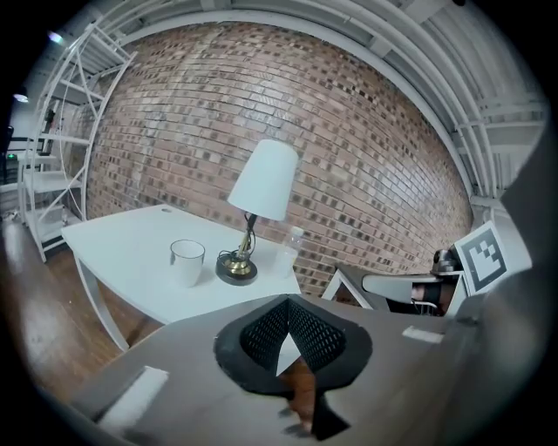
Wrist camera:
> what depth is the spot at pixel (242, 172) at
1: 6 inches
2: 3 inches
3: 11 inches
3
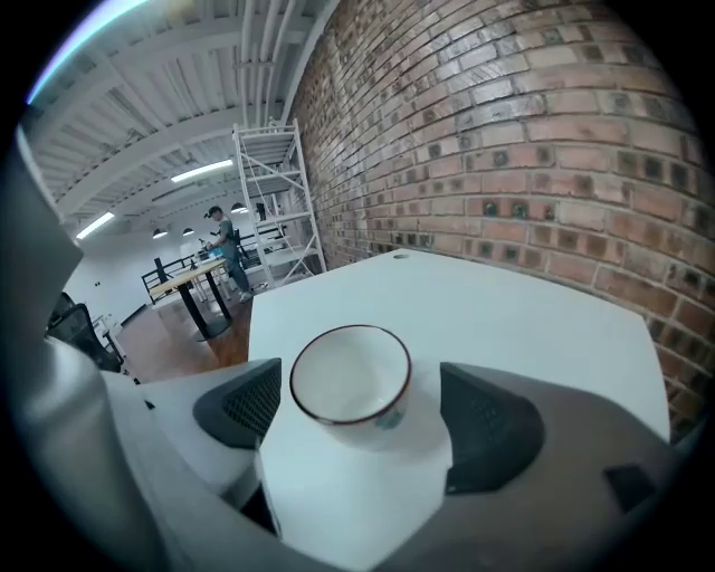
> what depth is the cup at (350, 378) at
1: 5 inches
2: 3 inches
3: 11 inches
1
